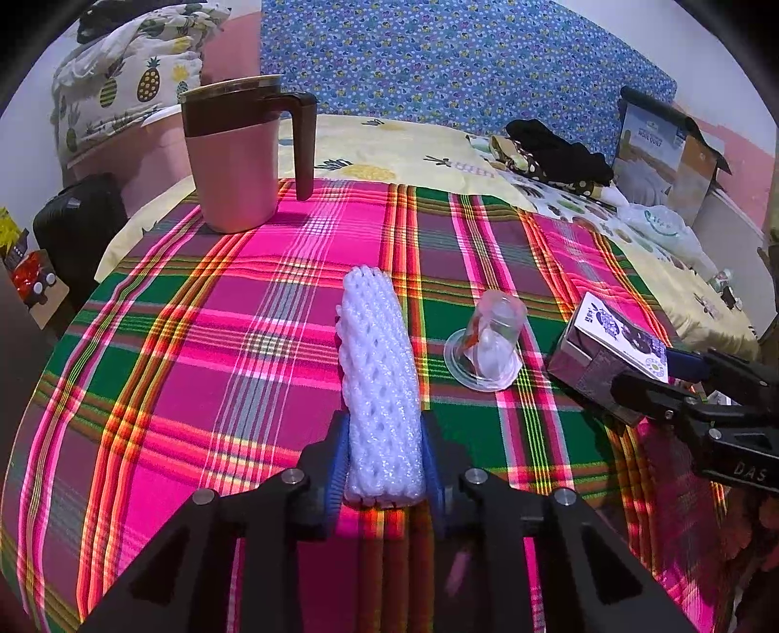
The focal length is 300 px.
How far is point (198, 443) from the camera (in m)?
0.111
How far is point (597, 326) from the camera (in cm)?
13.0
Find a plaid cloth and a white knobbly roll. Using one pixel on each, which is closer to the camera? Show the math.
Plaid cloth: at (195, 370), depth ≈ 13.5 cm
White knobbly roll: at (380, 383), depth ≈ 10.5 cm
Comparison: 10.5 < 13.5
Answer: white knobbly roll
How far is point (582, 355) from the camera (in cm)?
13.3
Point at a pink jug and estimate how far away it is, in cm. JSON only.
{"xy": [231, 120], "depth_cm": 14.9}
